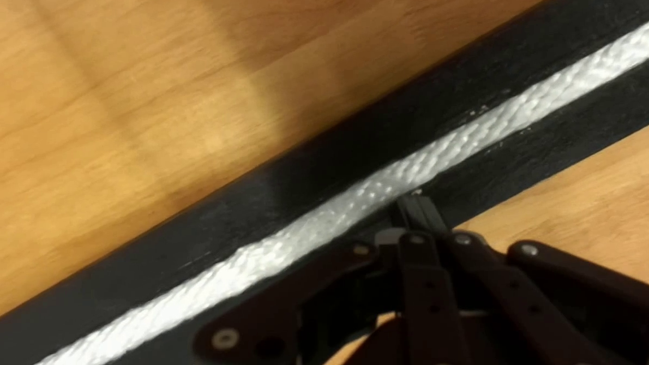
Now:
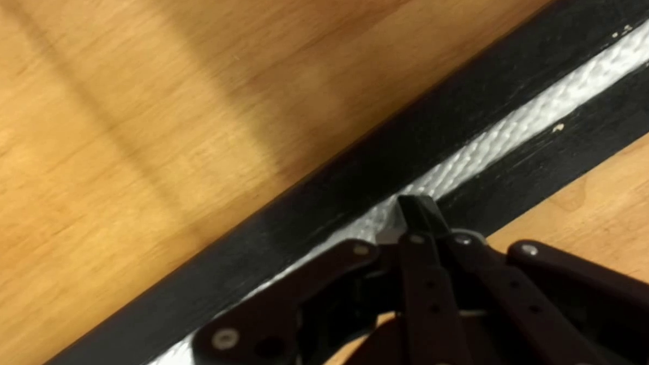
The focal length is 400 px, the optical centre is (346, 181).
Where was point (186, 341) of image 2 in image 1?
[58, 355]
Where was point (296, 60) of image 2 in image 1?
[195, 88]
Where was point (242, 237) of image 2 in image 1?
[113, 266]
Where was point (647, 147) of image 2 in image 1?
[526, 199]
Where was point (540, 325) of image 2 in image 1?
on the gripper
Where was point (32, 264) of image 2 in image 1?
out of view
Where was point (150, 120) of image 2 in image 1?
[45, 131]
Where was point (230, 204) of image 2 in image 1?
[126, 218]
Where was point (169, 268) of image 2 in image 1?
[65, 273]
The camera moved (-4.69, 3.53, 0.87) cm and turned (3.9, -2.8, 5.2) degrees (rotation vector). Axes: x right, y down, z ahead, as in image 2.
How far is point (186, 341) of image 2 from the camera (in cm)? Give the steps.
Match in image 1: (58, 355)
Lens distortion: small
Corrected for the turn = (58, 355) rotated by (-3.9, 2.8, -5.2) degrees = (95, 407)
Shift in x = 95 - 186 = -91 px
Pixels from centre = 95 - 346 = -251 px
Depth = (focal length × move right - pixels from centre × move ahead) / shift = (400 × (-4.69) - (-251) × 0.87) / (-91) = (-1876 - (-218.37)) / (-91) = -1657.63 / (-91) = 18.2 cm
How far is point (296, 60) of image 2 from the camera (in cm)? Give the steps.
Match in image 1: (195, 88)
Lens distortion: small
Corrected for the turn = (195, 88) rotated by (-3.9, 2.8, -5.2) degrees = (212, 130)
Shift in x = 212 - 296 = -84 px
Pixels from centre = 212 - 346 = -134 px
Depth = (focal length × move right - pixels from centre × move ahead) / shift = (400 × (-4.69) - (-134) × 0.87) / (-84) = (-1876 - (-116.58)) / (-84) = -1759.42 / (-84) = 20.9 cm
